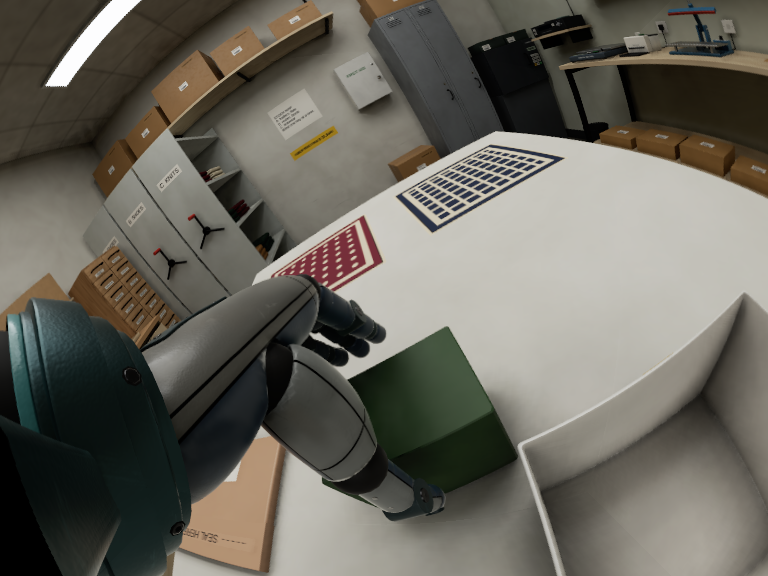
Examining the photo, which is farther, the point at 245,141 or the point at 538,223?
the point at 245,141

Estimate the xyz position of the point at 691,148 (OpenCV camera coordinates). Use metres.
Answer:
(1.611, -0.731, 0.853)

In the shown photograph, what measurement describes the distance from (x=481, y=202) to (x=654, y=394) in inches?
16.61

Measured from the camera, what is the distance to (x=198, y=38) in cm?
180.7

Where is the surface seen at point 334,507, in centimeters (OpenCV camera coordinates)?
(-4.1, 18.0, 19.9)

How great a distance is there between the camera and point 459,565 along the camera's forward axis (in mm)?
126

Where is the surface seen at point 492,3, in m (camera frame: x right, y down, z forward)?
(1.142, -2.995, 2.008)

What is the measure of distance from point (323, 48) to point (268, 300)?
10.155 ft

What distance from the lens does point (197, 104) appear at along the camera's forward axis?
1.887 meters

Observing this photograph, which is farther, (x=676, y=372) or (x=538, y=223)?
(x=538, y=223)

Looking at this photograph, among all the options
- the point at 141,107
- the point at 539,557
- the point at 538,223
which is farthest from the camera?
the point at 141,107

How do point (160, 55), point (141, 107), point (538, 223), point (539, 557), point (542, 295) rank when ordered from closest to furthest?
point (539, 557) < point (542, 295) < point (538, 223) < point (160, 55) < point (141, 107)

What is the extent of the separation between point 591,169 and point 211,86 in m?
2.738

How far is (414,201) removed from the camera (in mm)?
621

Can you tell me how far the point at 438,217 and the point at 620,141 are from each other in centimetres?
188.5

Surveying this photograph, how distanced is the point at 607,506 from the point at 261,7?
3512mm

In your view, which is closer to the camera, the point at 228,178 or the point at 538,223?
the point at 538,223

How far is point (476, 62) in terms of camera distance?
7.228 feet

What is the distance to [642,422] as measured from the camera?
0.106m

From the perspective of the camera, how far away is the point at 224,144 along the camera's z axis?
95.57 inches

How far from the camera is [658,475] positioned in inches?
3.83

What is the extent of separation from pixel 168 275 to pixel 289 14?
235.7cm

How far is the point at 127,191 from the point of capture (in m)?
1.616
